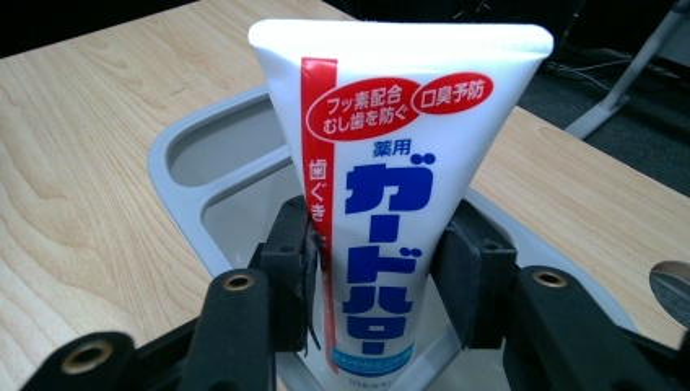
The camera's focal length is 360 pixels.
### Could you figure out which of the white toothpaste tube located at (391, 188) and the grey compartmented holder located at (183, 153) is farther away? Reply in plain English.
It would be the grey compartmented holder.

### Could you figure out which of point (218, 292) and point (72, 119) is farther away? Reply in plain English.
It would be point (72, 119).

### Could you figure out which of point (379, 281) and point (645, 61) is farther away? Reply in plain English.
It would be point (645, 61).

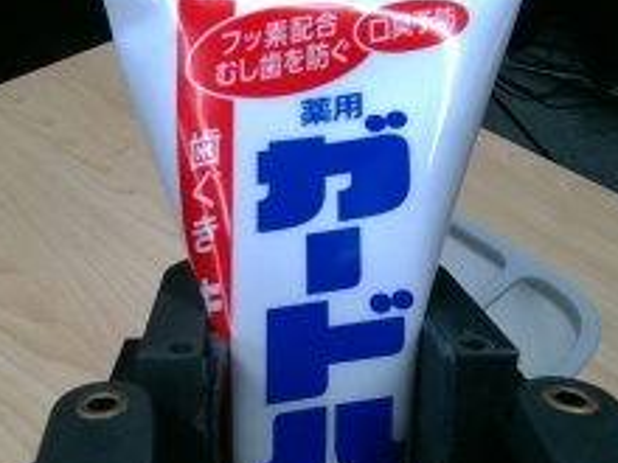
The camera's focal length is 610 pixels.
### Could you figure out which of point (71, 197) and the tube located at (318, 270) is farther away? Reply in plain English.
It would be point (71, 197).

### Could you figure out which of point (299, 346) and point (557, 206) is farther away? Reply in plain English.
It would be point (557, 206).

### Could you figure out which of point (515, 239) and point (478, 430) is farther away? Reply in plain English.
It would be point (515, 239).

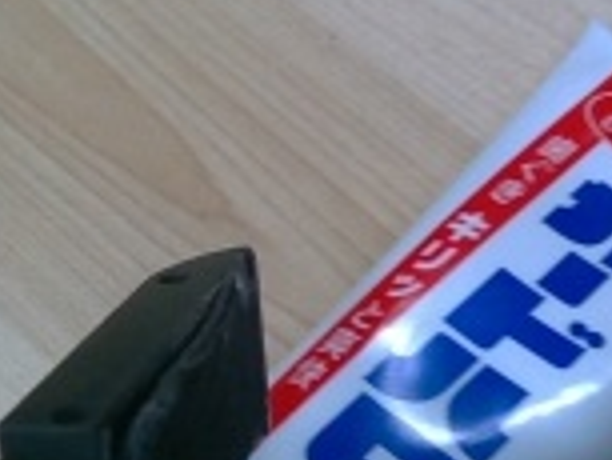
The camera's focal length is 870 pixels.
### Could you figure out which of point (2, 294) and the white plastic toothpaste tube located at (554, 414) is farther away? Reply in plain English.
It would be point (2, 294).

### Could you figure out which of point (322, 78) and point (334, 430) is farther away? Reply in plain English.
It would be point (322, 78).

